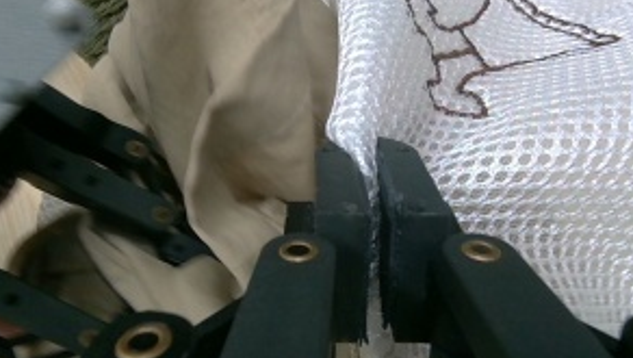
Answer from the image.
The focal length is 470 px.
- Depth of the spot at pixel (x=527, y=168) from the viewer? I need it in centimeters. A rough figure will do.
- about 13 cm
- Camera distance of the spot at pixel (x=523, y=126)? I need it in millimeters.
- about 140 mm
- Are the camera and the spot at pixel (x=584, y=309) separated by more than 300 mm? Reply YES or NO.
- NO
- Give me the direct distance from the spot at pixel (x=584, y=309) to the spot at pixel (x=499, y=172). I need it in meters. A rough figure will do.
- about 0.05 m
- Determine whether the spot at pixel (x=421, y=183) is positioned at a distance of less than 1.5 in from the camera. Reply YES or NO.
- NO
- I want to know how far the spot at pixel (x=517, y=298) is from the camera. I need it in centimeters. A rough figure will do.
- about 6 cm
